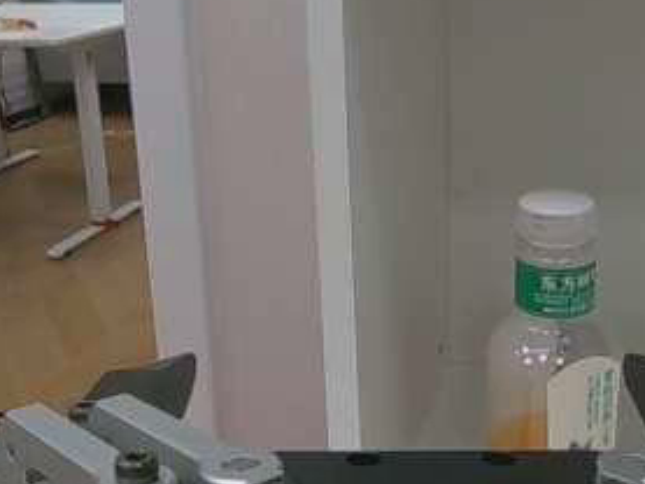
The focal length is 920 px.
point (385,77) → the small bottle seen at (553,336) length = 0.152 meters
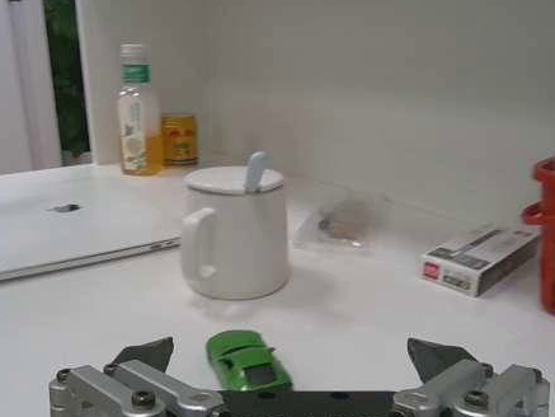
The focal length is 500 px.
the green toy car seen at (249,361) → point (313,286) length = 0.145 meters
